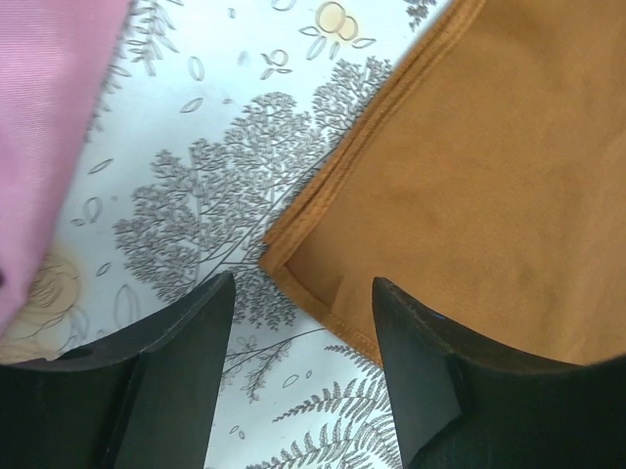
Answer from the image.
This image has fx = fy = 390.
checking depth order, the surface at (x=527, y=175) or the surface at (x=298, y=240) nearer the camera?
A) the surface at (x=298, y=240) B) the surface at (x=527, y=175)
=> A) the surface at (x=298, y=240)
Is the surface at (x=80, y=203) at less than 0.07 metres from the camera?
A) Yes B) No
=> B) No
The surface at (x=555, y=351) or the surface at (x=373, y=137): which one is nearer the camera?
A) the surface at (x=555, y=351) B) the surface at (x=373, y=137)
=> B) the surface at (x=373, y=137)
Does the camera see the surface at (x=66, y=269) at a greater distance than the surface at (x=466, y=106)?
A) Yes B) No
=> B) No
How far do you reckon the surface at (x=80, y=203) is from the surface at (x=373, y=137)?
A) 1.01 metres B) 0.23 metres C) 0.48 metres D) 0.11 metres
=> D) 0.11 metres
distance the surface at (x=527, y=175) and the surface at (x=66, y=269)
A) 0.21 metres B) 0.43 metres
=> A) 0.21 metres
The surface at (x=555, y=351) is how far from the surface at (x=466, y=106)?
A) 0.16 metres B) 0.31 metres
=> A) 0.16 metres
